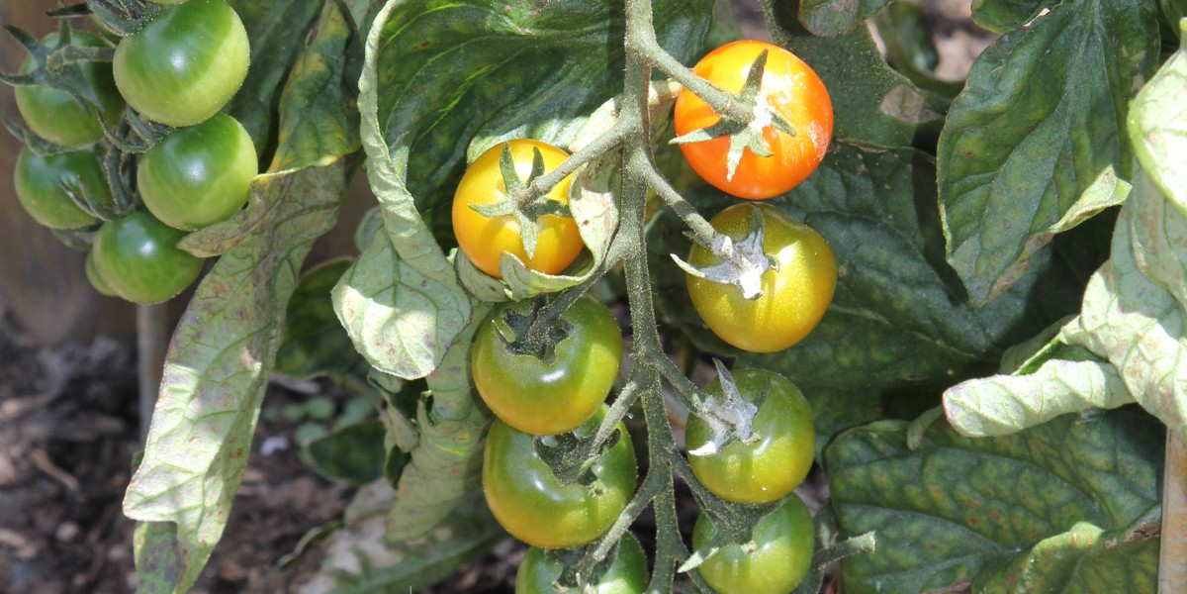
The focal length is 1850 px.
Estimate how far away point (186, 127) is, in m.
0.37
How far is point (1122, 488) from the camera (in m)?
0.37
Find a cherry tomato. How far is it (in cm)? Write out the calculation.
Position in the image: (773, 93)
Opposite edges: (750, 41), (767, 197)
Apparent size = sqrt((767 - 750)**2 + (197 - 41)**2) = 157 px
Real size ~ 2.9 cm
Depth = focal length * real size / apparent size = 1850 * 2.9 / 157 = 34.2 cm
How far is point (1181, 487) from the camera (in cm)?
35.4
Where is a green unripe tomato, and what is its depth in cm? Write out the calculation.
Position in the image: (546, 494)
Opposite edges: (482, 482), (631, 494)
Apparent size = sqrt((631 - 482)**2 + (494 - 482)**2) = 149 px
Real size ~ 3.0 cm
Depth = focal length * real size / apparent size = 1850 * 3.0 / 149 = 37.2 cm
